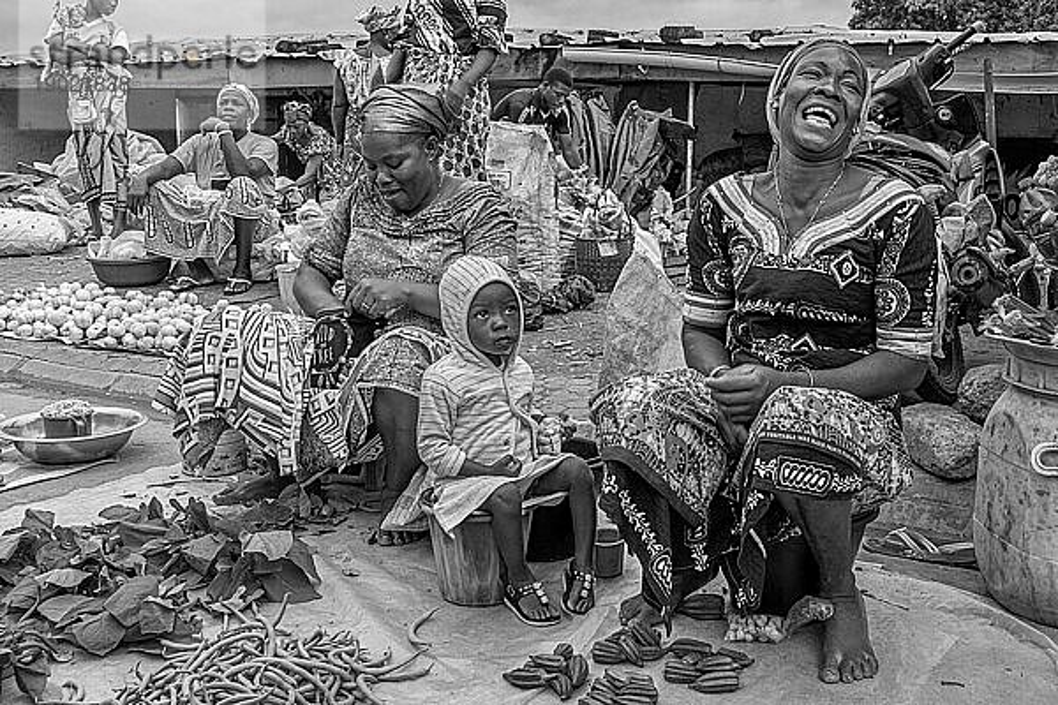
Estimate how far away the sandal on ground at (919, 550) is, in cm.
398.0
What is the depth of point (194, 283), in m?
8.703
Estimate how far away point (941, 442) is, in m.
4.473
